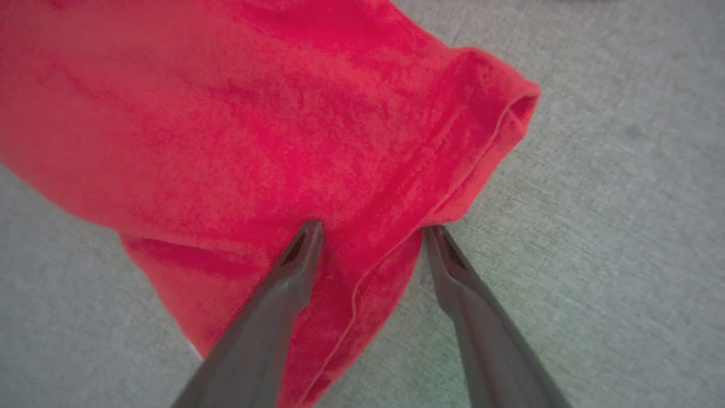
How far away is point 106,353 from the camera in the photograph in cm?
9.8

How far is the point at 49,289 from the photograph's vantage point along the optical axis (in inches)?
3.92

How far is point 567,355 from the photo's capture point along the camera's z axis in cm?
8.6

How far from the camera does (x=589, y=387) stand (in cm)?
8.5

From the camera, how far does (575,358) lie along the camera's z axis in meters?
0.086
